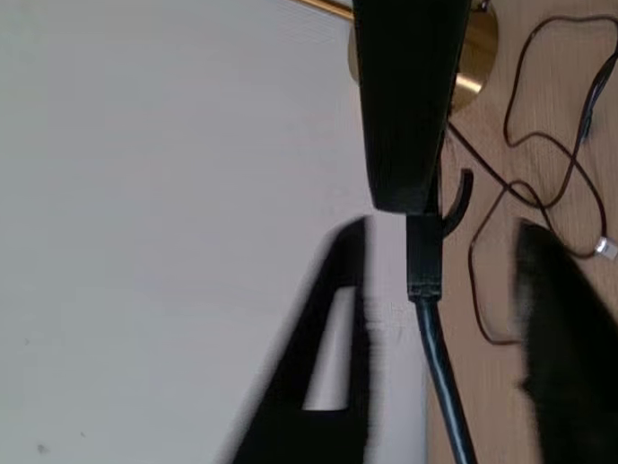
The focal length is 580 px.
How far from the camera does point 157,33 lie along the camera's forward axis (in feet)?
1.76

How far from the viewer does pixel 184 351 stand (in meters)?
0.48

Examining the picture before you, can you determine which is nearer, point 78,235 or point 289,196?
point 78,235

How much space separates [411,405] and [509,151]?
262 mm

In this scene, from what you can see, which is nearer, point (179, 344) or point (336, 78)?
point (179, 344)

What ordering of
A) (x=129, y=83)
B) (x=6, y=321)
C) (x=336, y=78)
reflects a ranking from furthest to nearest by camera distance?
(x=336, y=78), (x=129, y=83), (x=6, y=321)

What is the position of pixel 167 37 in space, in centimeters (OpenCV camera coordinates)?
(-12.1, -16.9, 53.9)

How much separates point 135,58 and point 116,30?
2.7 centimetres

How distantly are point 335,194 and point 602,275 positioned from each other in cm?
26.4

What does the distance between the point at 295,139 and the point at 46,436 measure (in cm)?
32.1

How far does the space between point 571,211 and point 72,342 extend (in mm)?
393

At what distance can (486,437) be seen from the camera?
486mm

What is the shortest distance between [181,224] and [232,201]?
5.0cm

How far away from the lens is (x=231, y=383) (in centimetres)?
49.1

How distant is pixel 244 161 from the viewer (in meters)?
0.54

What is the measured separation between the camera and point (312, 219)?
0.56 m

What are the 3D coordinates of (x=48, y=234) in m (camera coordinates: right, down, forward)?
(-0.188, 0.003, 0.459)

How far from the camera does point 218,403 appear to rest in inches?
18.98

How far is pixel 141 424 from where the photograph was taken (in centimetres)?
45.4

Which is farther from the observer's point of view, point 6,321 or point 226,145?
point 226,145

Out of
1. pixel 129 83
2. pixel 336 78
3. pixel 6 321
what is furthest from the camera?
pixel 336 78

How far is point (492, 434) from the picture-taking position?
48.1 cm

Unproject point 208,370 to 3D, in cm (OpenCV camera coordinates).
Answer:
(-8.0, 11.2, 48.5)
